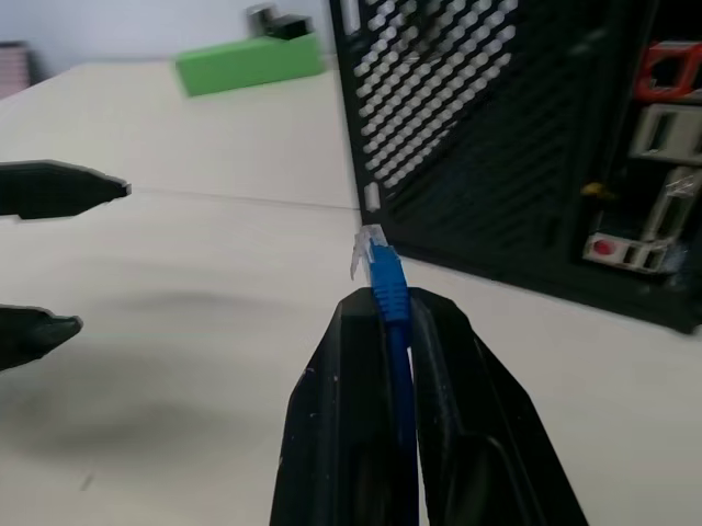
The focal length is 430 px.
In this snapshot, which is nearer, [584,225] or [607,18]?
[607,18]

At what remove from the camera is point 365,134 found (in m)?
0.241

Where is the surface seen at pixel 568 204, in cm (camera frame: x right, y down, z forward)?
(10.8, -2.8, 20.7)

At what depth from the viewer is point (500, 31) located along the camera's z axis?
17.5cm

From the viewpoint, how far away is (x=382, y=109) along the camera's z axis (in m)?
0.226

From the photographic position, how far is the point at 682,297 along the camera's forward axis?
0.687ft

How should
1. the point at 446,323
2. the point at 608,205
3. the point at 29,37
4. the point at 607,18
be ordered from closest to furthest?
1. the point at 446,323
2. the point at 607,18
3. the point at 608,205
4. the point at 29,37

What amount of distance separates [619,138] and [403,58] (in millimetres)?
101

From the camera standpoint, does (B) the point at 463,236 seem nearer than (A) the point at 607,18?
No

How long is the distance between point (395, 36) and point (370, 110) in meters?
0.040

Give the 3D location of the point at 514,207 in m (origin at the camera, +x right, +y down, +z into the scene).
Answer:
(0.087, -0.028, 0.223)

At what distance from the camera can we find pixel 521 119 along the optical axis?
0.635 feet

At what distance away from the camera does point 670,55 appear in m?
0.155

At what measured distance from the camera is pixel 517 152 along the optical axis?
20.4 centimetres

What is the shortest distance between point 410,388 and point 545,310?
0.192 metres

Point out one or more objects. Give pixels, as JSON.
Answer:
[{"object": "blue ethernet cable", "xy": [392, 318]}]

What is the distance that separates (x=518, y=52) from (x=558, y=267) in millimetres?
114

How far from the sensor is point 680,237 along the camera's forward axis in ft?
0.634
